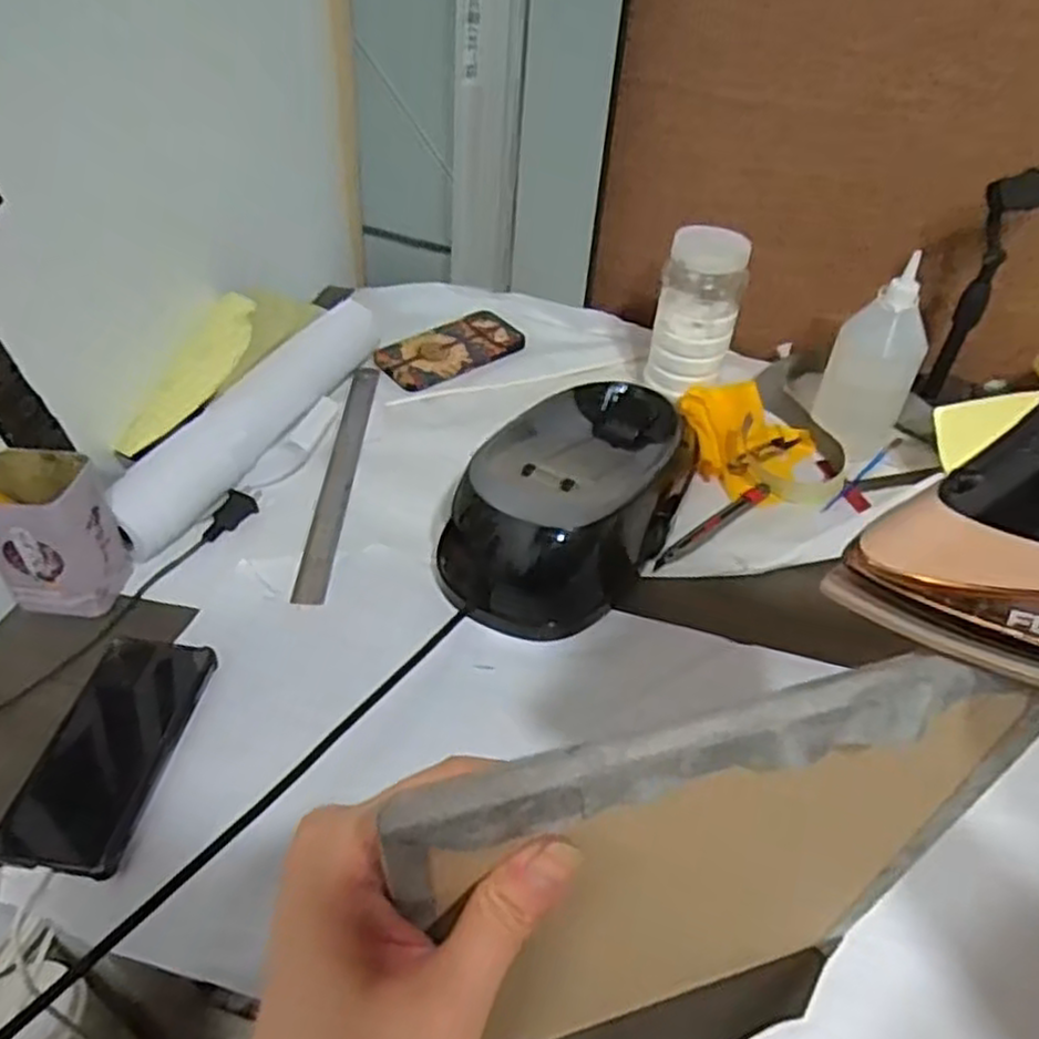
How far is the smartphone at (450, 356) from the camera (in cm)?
90.7
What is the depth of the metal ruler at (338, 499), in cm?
76.5
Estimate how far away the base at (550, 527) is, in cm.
69.1
